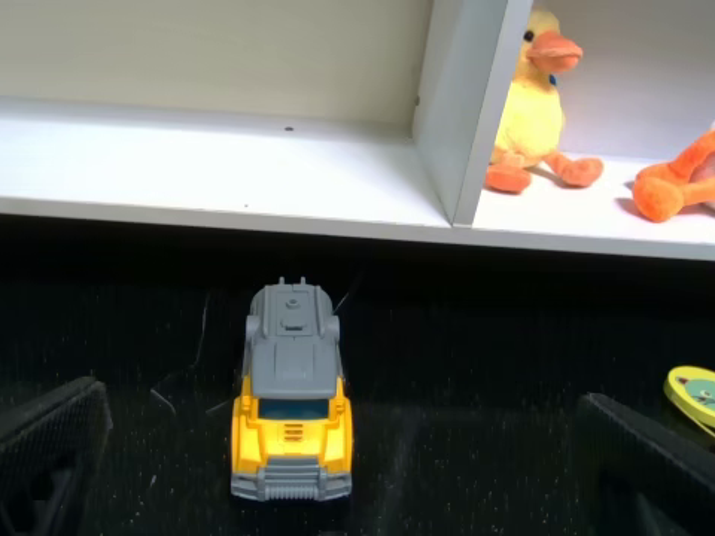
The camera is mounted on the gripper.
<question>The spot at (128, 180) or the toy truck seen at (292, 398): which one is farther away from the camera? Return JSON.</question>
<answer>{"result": "spot at (128, 180)"}</answer>
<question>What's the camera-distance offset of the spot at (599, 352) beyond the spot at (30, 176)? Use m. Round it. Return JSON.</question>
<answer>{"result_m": 0.06}</answer>
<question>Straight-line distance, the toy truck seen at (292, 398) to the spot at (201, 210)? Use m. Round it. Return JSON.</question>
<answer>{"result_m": 0.14}</answer>
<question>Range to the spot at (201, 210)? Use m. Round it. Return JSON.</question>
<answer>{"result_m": 0.29}</answer>
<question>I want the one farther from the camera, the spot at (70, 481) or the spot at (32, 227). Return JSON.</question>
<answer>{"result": "spot at (32, 227)"}</answer>
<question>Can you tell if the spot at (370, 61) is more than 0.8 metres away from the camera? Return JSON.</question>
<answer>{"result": false}</answer>
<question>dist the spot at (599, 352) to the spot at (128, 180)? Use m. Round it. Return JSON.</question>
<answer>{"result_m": 0.35}</answer>
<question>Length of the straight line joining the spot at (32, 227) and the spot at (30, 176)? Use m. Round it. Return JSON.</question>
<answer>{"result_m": 0.15}</answer>
